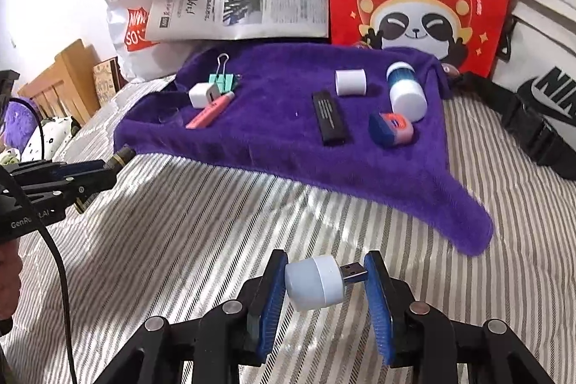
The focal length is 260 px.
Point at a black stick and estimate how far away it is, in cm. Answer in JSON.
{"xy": [330, 117], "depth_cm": 24.2}
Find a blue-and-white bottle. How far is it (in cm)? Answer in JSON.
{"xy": [406, 94], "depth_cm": 23.0}
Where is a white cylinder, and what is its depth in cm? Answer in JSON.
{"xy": [351, 82], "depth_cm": 26.9}
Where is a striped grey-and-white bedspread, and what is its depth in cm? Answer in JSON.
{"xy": [535, 285], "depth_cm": 14.1}
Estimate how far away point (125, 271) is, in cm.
16.0
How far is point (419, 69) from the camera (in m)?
0.274
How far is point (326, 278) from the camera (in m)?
0.100
